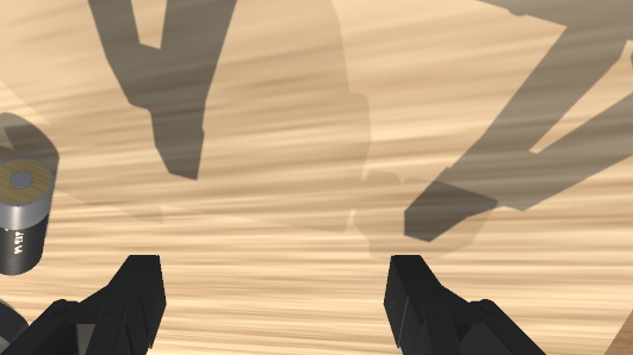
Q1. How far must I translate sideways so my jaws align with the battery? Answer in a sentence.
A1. Relative to the jaws, the side-to-side position of the battery is 9.4 centimeters to the left.

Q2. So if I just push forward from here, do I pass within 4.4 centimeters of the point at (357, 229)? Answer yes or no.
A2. yes

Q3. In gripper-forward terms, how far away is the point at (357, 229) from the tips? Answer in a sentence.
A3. Only counting the approach direction, the point at (357, 229) is forward of the fingertip plane by 1.3 centimeters.

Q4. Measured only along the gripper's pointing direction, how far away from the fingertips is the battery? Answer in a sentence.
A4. The axial distance from the jaws to the battery is 1.2 centimeters.

